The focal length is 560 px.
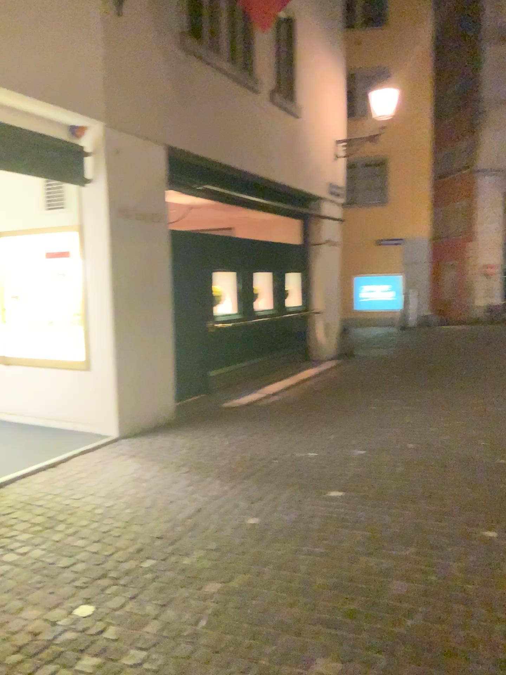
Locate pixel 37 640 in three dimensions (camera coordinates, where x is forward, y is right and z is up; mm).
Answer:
(2566, -985, -1422)

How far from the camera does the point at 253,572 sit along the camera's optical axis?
119 inches

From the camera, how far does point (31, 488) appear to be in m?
4.35

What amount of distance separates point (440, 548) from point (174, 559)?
153 centimetres

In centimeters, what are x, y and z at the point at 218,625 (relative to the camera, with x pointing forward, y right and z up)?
(257, -15, -135)

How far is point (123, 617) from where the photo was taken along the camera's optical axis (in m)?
2.69

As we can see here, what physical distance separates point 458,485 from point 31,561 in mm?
2920

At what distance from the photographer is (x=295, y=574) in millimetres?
2963

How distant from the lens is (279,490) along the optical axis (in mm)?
4230

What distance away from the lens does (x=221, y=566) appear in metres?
3.12

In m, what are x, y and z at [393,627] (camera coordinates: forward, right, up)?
(2.47, 0.62, -1.31)

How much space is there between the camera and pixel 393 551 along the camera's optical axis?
125 inches

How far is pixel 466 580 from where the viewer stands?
284cm

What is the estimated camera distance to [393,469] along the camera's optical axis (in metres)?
4.48
